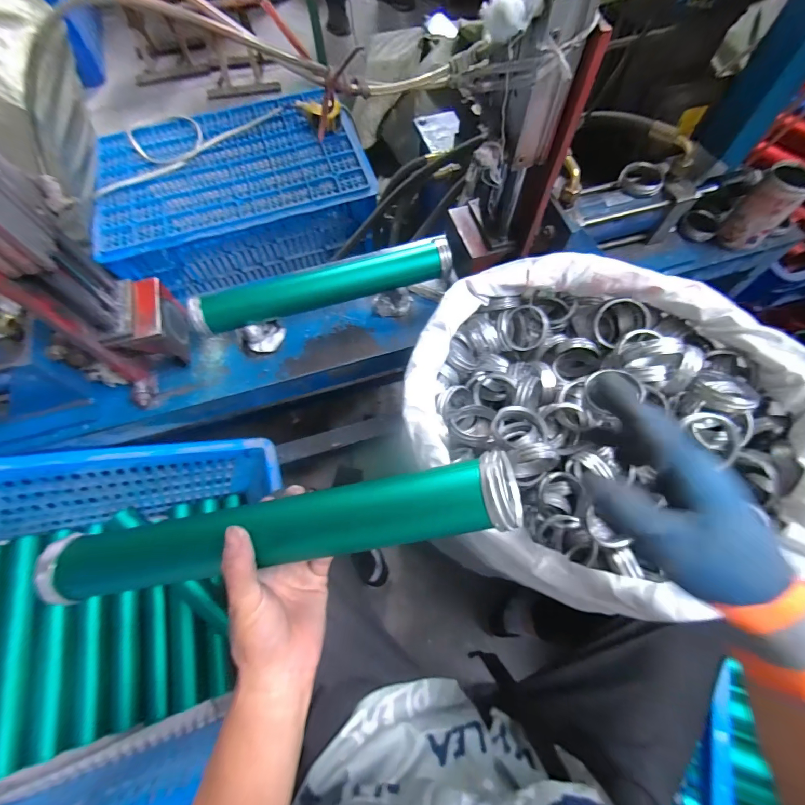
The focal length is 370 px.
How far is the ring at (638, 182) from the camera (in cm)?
54.7
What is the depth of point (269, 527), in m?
0.276
